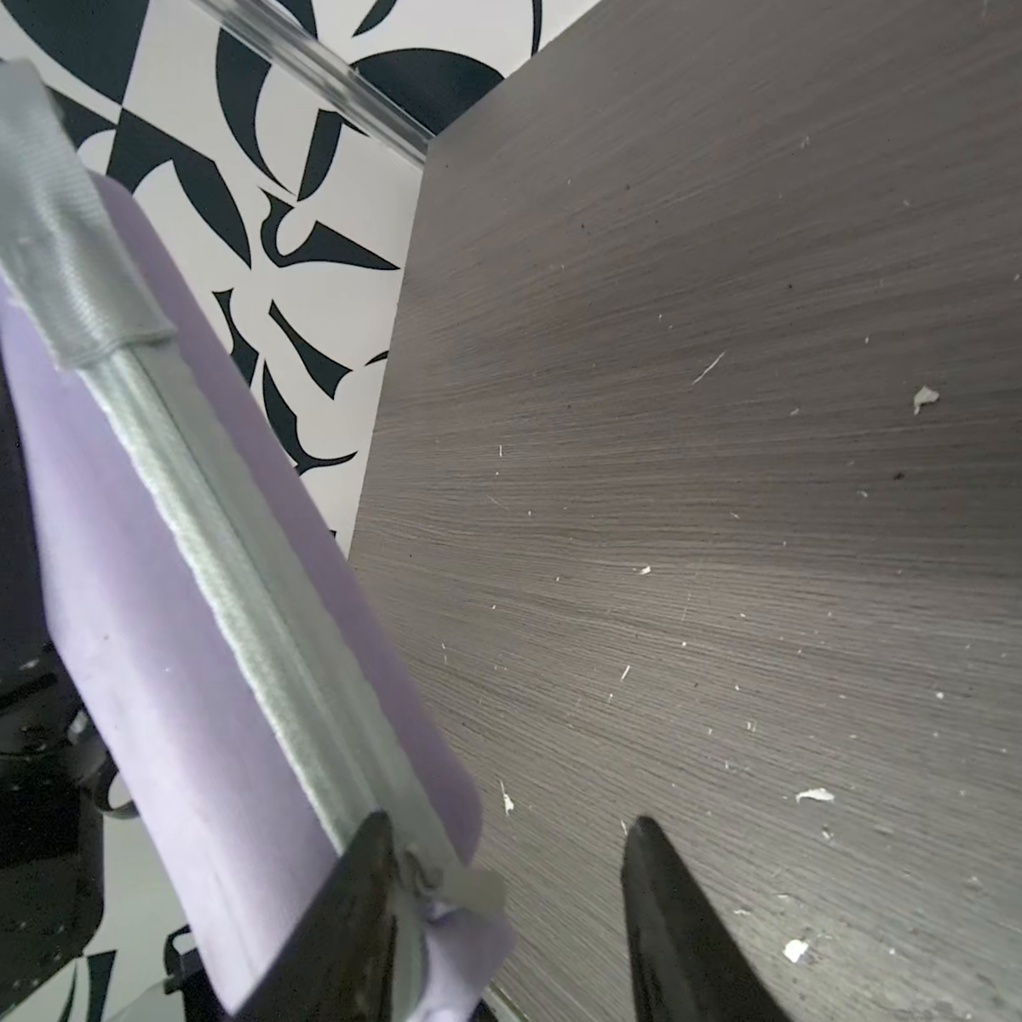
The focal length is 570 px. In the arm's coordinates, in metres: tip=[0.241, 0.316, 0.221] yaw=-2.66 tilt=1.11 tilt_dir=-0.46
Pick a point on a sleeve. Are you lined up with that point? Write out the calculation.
Sleeve: pixel (156, 567)
Going straight down, the gripper lands at: (942, 784)
Offset right in the picture ≈ -0.034 m
Offset up in the picture ≈ 0.040 m
Picture right, in the arm's axes = (cos(yaw), sin(yaw)) = (cos(-2.66), sin(-2.66)) = (-0.886, -0.463)
Picture up, in the arm's axes = (-sin(yaw), cos(yaw)) = (0.463, -0.886)
Move = offset right · picture right + offset up · picture up = -0.034 · (-0.886, -0.463) + 0.040 · (0.463, -0.886) = (0.049, -0.020) m
New position = tip + move = (0.241, 0.316) + (0.049, -0.020) = (0.290, 0.296) m
Distance to move = √(0.049² + (-0.020)²) = 0.053 m
Lined up (within 0.02 m)? 0.053 ≥ 0.02, so no
